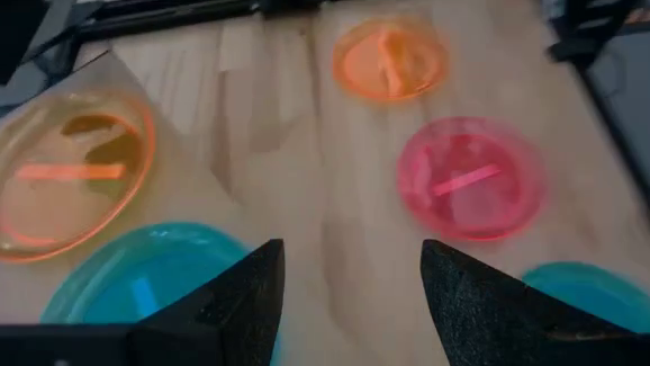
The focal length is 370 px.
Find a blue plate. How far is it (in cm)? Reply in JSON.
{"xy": [575, 282], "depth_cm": 35.1}
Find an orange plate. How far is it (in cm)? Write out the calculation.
Pixel: (389, 53)
Edges: (332, 63), (448, 56)
Size in pixels = sqrt((448 - 332)^2 + (63 - 56)^2) = 116 px
Actual size: about 16.1 cm
Depth = focal length * actual size / size in pixels = 370 * 16.1 / 116 = 51.4 cm
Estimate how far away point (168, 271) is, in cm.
24.4
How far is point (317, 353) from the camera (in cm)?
21.2
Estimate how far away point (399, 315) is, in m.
0.355
